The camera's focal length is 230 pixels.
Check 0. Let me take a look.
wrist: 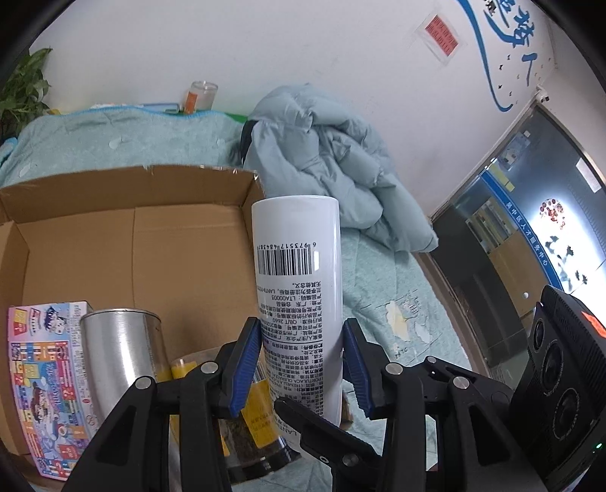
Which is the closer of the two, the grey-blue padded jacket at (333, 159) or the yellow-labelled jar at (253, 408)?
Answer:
the yellow-labelled jar
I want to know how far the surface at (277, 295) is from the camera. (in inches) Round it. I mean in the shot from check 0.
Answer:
roughly 4 inches
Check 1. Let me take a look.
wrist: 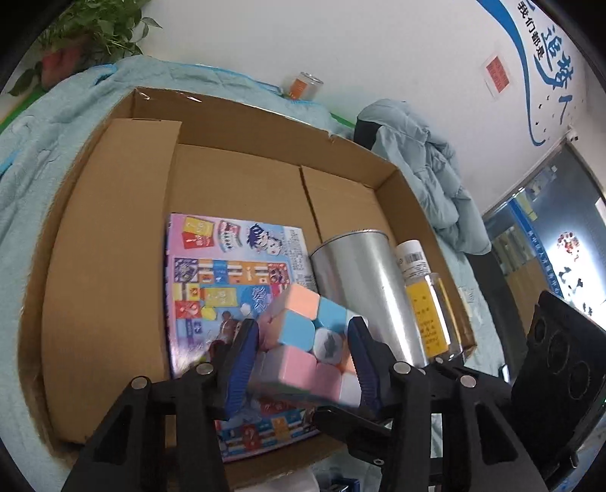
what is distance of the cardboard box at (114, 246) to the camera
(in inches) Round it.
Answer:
roughly 5 inches
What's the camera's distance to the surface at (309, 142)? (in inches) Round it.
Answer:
roughly 14 inches
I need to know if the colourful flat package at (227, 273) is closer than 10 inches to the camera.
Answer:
yes
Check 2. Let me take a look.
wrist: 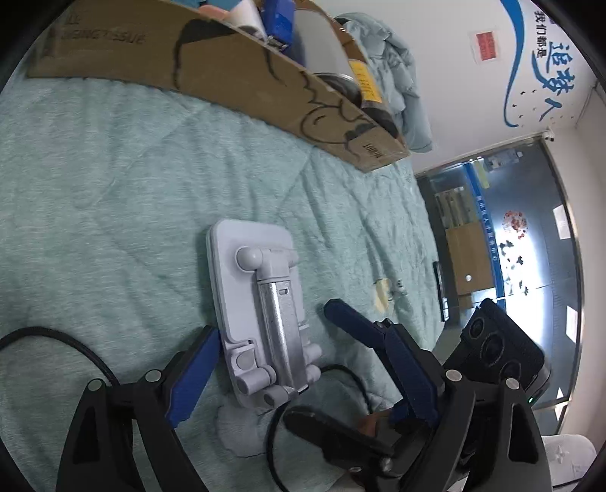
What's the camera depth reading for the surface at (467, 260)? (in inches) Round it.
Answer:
roughly 93 inches
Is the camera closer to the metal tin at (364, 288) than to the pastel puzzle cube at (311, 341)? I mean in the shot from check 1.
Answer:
no
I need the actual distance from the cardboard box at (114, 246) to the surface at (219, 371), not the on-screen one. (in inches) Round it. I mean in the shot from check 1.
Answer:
roughly 5 inches
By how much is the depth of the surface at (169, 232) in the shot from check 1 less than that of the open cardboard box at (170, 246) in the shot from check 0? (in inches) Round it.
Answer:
5 inches
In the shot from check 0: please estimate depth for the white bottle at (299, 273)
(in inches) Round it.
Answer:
roughly 4 inches
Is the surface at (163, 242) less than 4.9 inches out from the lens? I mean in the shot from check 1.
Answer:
no
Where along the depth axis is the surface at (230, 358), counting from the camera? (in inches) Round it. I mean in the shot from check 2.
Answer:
roughly 4 inches
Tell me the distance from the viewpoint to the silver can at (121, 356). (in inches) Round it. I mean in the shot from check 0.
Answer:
roughly 6 inches
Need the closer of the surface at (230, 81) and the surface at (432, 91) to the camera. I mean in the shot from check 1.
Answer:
the surface at (230, 81)
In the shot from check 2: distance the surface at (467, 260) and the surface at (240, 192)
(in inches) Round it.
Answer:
roughly 119 inches
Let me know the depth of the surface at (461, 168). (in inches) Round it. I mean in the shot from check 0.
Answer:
roughly 72 inches
